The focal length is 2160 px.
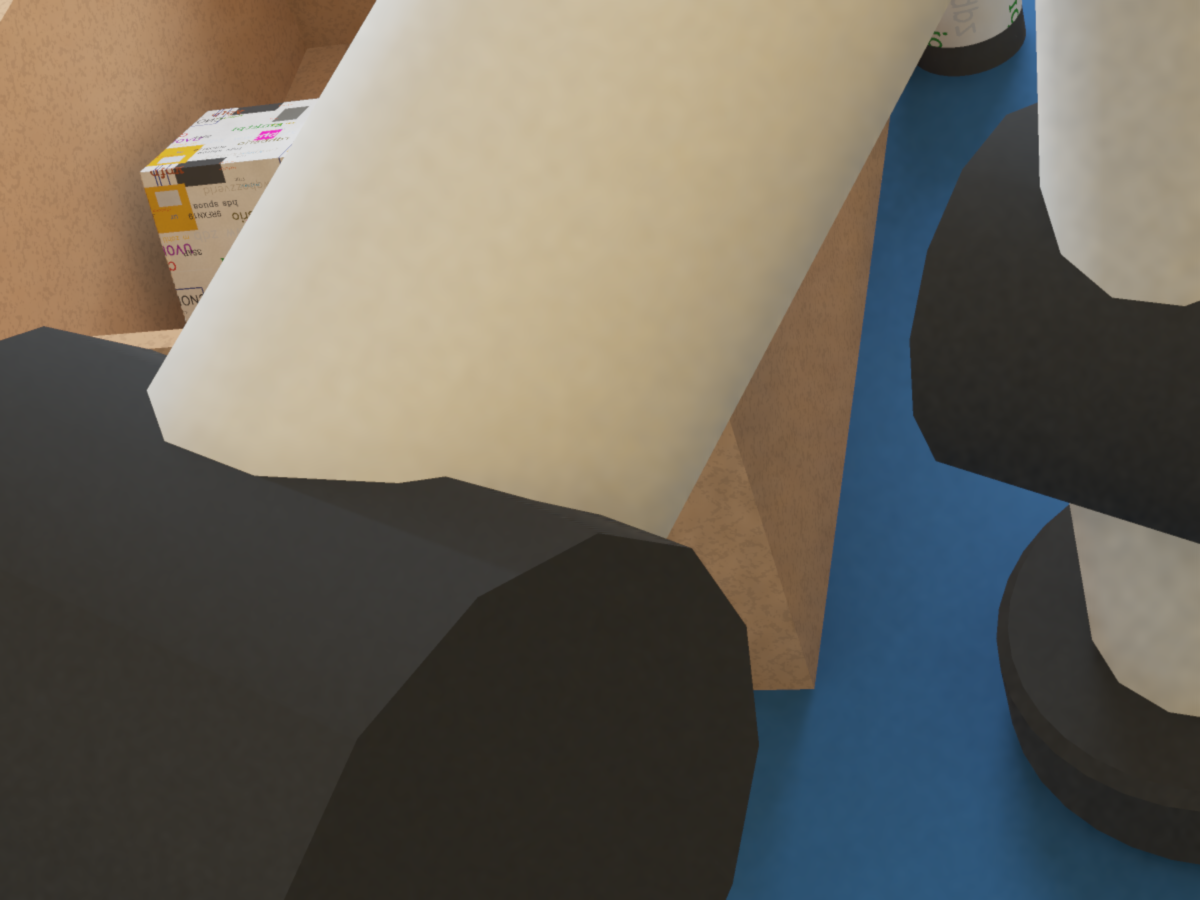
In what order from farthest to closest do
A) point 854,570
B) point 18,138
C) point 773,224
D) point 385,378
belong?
point 18,138
point 854,570
point 773,224
point 385,378

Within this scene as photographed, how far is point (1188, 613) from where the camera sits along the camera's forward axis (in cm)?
57.9

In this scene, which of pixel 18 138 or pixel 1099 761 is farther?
pixel 18 138

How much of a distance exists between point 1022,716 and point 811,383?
143 mm

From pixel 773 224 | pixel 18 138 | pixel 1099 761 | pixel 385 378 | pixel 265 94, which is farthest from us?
pixel 265 94

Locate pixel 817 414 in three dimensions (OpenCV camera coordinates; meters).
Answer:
(0.073, -0.012, 0.727)

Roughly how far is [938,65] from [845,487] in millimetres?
233

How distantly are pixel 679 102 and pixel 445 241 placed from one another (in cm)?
3.9

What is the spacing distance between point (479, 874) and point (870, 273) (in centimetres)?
58.0

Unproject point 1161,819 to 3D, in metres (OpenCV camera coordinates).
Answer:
(0.157, 0.103, 0.605)

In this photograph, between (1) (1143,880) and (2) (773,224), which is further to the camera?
(1) (1143,880)

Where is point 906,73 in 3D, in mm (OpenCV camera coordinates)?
(48, -59, 340)

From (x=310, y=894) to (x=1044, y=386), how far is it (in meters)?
0.32

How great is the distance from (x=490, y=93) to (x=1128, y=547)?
321mm

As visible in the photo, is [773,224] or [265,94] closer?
[773,224]

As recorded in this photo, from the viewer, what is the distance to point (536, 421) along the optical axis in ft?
0.97

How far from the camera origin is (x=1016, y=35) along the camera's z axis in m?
0.90

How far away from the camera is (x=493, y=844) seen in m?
0.28

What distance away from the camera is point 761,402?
0.65 m

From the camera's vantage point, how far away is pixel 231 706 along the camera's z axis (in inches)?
10.25

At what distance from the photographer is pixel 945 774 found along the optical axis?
0.66m

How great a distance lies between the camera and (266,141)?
33.53 inches

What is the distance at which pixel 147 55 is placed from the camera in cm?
89.8
